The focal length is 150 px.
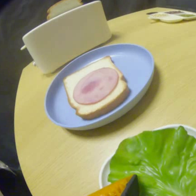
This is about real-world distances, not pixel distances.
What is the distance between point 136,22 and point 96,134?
0.542 meters

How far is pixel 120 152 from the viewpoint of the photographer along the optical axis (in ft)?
0.517

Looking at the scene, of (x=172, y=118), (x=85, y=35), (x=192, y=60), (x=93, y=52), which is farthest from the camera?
(x=85, y=35)

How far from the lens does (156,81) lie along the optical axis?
0.245 metres

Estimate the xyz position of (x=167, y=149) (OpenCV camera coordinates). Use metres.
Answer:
(0.069, 0.061, 0.131)

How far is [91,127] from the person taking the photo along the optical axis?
0.674 ft

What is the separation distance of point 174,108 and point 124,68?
0.137m

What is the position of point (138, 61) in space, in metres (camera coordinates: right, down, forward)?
(0.071, -0.079, 0.270)

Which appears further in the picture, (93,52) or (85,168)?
(93,52)

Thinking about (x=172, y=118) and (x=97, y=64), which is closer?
(x=172, y=118)

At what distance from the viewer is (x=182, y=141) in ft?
0.420

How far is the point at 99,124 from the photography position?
19.9cm

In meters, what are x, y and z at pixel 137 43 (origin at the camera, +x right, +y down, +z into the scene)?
(0.088, -0.171, 0.377)

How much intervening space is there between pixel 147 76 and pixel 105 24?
0.264 meters

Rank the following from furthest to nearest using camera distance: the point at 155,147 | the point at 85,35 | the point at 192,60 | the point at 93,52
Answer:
the point at 85,35 → the point at 93,52 → the point at 192,60 → the point at 155,147

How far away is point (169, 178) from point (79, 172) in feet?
0.426

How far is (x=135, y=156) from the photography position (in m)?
0.145

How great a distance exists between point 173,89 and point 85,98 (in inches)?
5.70

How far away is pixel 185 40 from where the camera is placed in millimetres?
311

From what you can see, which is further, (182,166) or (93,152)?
(93,152)

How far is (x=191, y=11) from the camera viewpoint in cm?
56.6

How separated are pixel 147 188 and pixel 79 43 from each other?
39.5cm

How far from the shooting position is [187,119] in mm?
170
